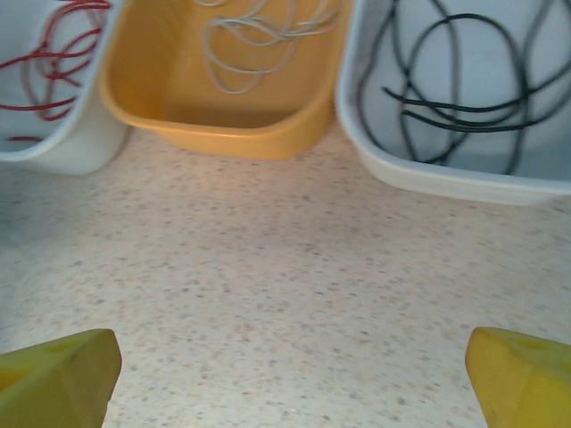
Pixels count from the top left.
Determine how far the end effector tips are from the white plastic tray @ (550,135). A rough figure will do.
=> 23 centimeters
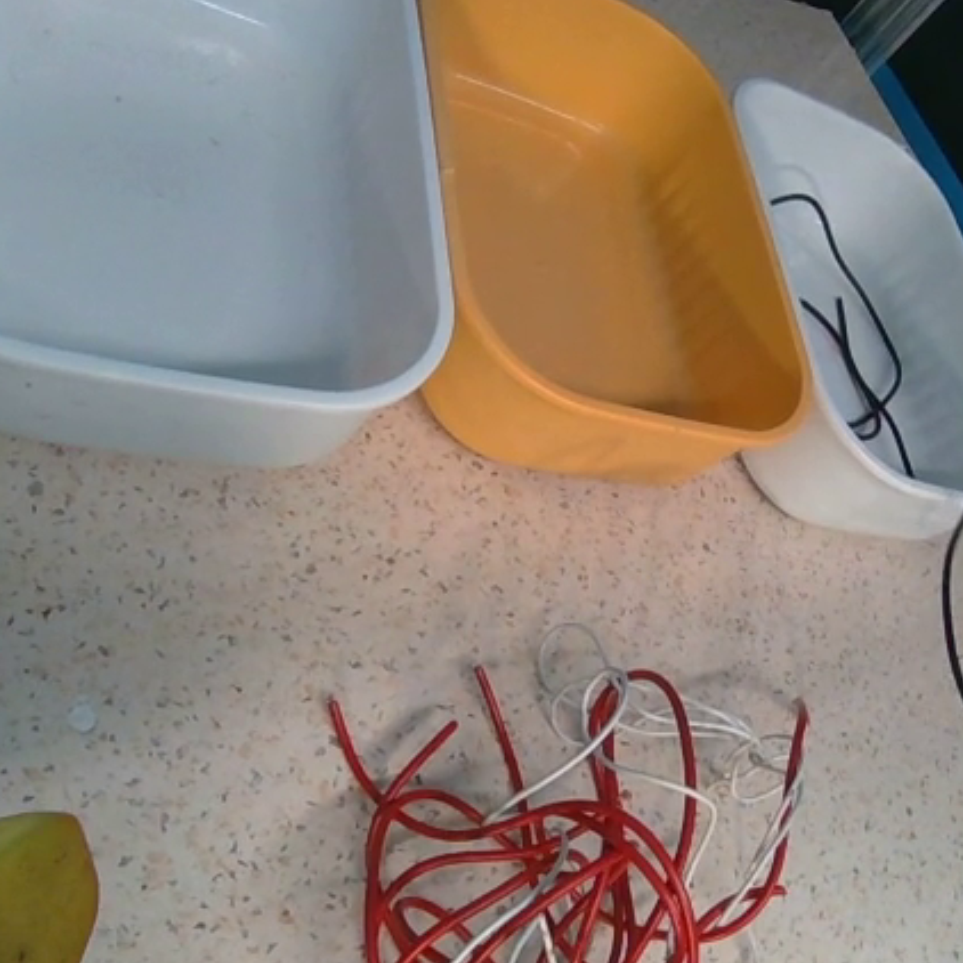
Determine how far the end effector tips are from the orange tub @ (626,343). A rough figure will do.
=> 35 centimeters
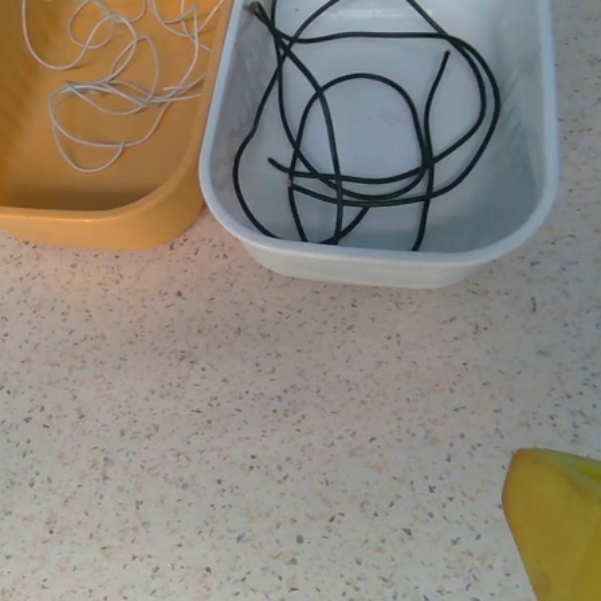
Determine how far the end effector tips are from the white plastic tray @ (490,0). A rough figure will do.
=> 35 centimeters
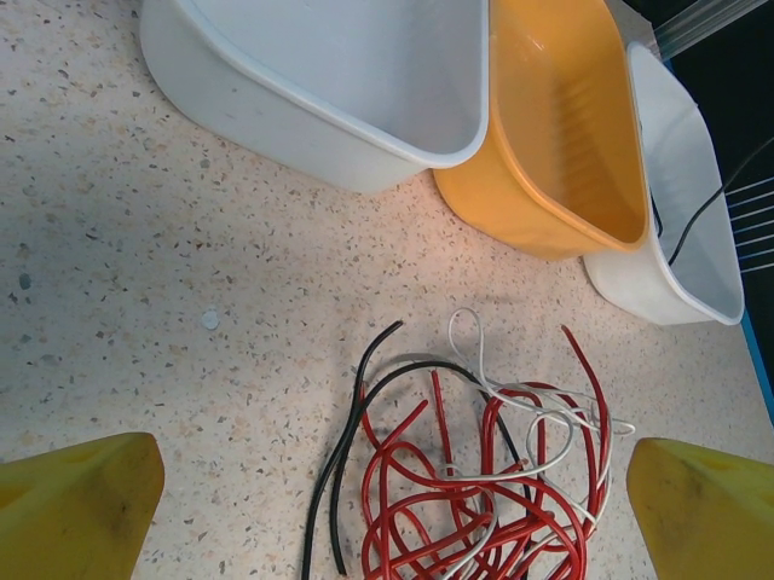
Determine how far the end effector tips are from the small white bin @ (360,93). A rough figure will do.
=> 24 centimeters
